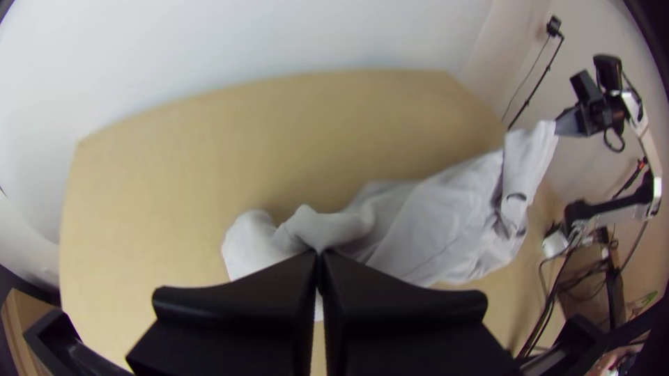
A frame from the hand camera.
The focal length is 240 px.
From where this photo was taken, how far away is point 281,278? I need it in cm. 6.5 cm
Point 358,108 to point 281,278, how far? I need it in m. 0.488 m
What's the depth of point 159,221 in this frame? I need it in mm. 286 mm
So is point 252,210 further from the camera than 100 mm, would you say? yes
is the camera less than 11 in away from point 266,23 no
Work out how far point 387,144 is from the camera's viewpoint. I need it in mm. 447 mm
